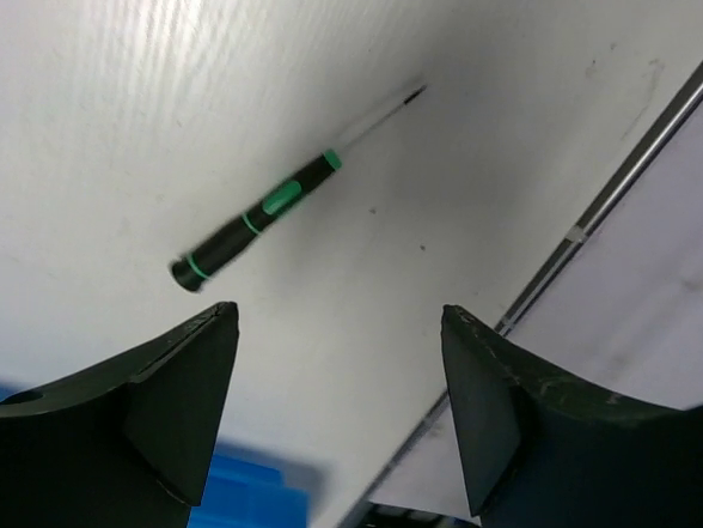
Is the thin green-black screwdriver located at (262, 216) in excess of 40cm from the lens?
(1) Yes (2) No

2

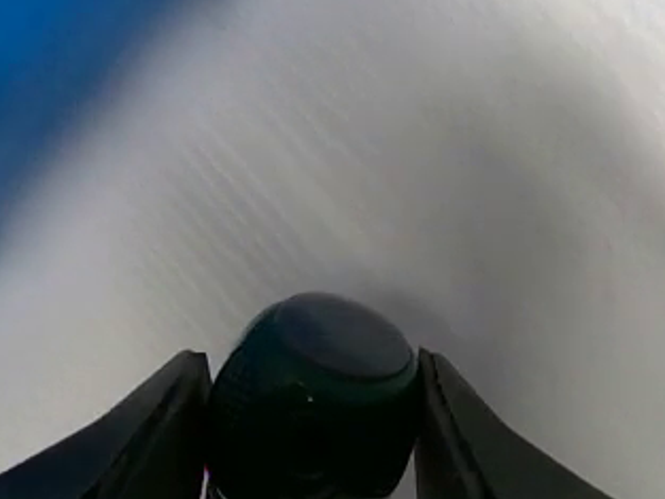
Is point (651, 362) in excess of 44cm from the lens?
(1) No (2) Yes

1

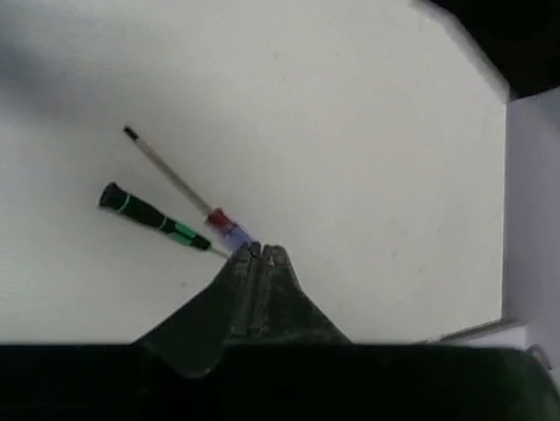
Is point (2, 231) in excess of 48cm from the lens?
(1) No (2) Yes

1

